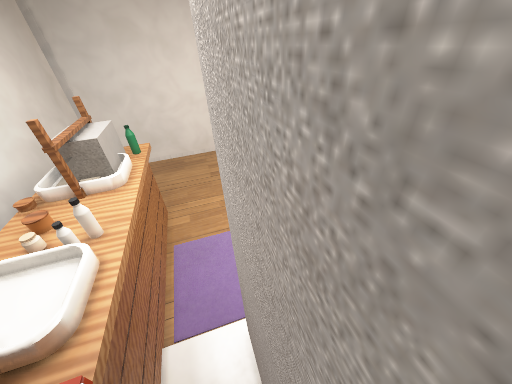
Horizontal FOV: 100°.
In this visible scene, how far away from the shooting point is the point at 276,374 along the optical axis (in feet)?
1.518

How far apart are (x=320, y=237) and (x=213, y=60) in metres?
0.336

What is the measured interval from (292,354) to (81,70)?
394.3 cm

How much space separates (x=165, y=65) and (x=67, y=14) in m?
1.116

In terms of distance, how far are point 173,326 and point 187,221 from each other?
1.128 m

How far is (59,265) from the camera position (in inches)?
38.01

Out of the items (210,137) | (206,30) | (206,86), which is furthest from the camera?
(210,137)

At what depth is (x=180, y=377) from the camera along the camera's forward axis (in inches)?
50.84

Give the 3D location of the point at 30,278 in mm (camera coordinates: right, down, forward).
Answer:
(-968, 371, 918)

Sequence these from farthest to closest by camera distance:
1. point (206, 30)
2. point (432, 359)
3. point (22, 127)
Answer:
point (22, 127), point (206, 30), point (432, 359)

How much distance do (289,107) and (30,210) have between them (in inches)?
75.64

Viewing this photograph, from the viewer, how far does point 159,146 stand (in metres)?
3.676

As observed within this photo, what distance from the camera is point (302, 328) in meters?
0.195

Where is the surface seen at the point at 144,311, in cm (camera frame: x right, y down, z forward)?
(-66.6, 71.4, 127.8)

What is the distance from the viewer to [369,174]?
0.075 meters

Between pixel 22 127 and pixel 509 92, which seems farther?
pixel 22 127

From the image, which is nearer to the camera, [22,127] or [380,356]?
[380,356]

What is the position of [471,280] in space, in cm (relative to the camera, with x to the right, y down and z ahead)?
(5.1, 2.1, 5.1)

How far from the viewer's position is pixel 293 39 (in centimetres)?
10.2

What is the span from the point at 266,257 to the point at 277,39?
237mm

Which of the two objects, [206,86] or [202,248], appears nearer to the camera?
[206,86]

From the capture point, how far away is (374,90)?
0.214 ft

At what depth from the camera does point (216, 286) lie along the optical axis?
1.782 metres
